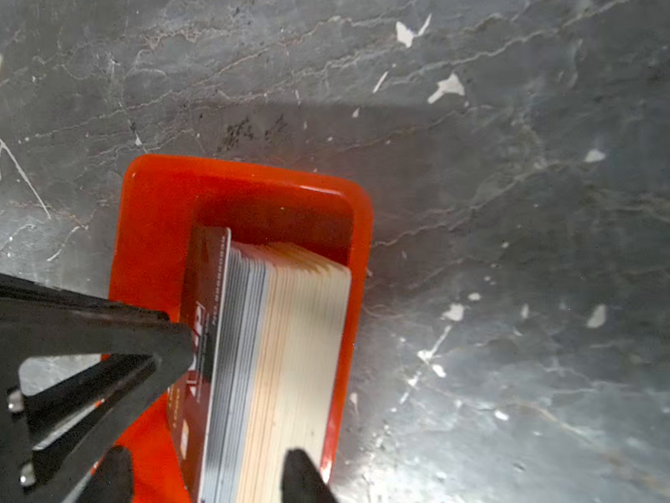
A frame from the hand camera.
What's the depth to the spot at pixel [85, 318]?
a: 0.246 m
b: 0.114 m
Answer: b
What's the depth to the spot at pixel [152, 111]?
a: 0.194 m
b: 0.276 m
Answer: a
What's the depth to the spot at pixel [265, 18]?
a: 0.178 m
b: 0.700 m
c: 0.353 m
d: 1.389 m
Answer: a
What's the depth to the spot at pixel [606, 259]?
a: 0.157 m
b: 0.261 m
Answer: a
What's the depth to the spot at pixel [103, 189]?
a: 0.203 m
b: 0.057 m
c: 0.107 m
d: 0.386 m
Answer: a
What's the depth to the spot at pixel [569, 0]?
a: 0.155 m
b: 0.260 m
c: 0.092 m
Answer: a
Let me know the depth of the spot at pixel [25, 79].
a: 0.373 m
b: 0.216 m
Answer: b
